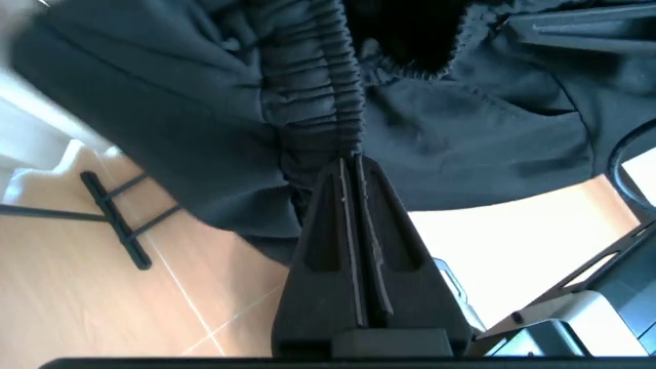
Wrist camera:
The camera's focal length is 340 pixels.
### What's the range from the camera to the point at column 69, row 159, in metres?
The camera is separated from the point at column 69, row 159 by 1.191 metres.

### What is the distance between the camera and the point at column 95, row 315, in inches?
The camera sees the point at column 95, row 315 at a depth of 43.3 inches.

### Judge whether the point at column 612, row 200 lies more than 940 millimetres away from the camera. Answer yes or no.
Yes.

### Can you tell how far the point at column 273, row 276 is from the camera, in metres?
In camera coordinates, the point at column 273, row 276 has a depth of 1.183 metres.

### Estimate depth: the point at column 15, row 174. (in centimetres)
The estimated depth of the point at column 15, row 174 from the camera is 116.7 centimetres.

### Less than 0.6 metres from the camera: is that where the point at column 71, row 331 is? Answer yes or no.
No.

